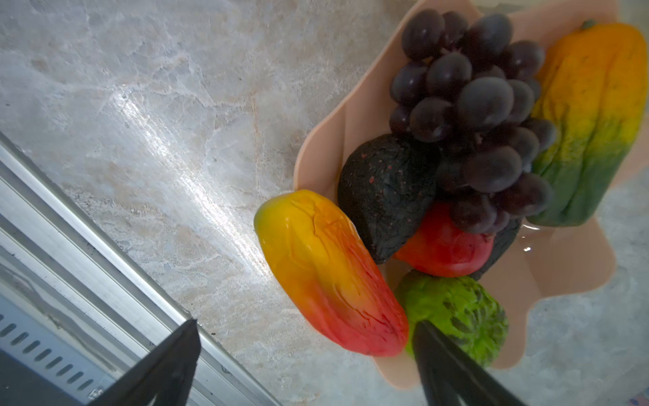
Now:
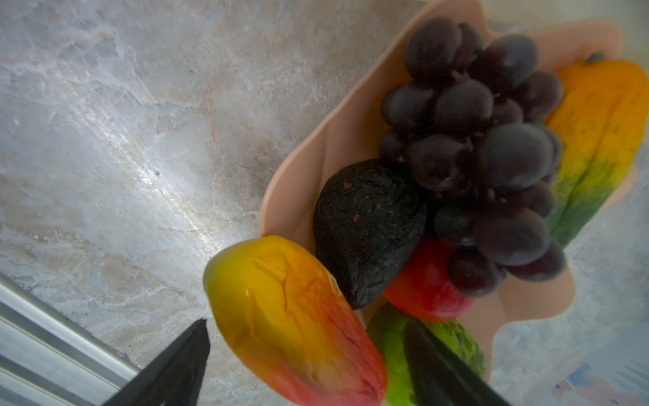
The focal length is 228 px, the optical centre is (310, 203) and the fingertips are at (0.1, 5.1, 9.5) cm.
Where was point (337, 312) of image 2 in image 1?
[356, 249]
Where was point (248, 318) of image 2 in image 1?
[287, 243]
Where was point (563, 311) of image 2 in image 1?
[604, 282]
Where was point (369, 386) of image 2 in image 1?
[389, 324]
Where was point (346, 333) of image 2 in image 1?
[364, 267]
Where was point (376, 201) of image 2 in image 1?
[388, 163]
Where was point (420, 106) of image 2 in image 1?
[416, 79]
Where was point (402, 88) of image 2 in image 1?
[403, 68]
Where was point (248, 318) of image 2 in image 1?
[287, 242]
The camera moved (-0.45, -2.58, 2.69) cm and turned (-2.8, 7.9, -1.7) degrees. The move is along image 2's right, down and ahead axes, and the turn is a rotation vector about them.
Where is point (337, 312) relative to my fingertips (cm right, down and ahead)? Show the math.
Match in image 1: (356, 249)
Lens distortion: small
With the camera's turn undone = (356, 249) rotated by (2.8, -7.9, 1.7) degrees = (323, 238)
Disparity in y = 238 - 312 = -74 px
Pixels from centre = 238 - 203 = 35 px
Depth = (focal length × move down - pixels from centre × move ahead) / disparity = (228 × (-2.58) - 35 × 2.69) / (-74) = (-588.24 - 94.15) / (-74) = -682.39 / (-74) = 9.2 cm
Right of the camera ≈ 1.1 cm
Down from the camera ≈ 4.1 cm
Offset = (right, down, depth) - fingertips = (1.1, 4.1, 9.2) - (0.1, 5.1, 9.5) = (1.0, -1.0, -0.3) cm
If I closed now, would that point be between the fingertips? yes
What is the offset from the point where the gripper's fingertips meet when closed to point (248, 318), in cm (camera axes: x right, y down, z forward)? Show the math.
Match in image 1: (287, 243)
Lens distortion: small
With the camera's turn undone = (287, 243) rotated by (2.8, -7.9, 1.7) degrees = (254, 231)
Disparity in y = 231 - 318 = -87 px
Pixels from centre = 231 - 203 = 28 px
Depth = (focal length × move down - pixels from centre × move ahead) / disparity = (228 × (-2.58) - 28 × 2.69) / (-87) = (-588.24 - 75.32) / (-87) = -663.56 / (-87) = 7.6 cm
Right of the camera ≈ -2.1 cm
Down from the camera ≈ 3.6 cm
Offset = (right, down, depth) - fingertips = (-2.1, 3.6, 7.6) - (0.1, 5.1, 9.5) = (-2.2, -1.5, -1.9) cm
If I closed now, would that point be between the fingertips? no
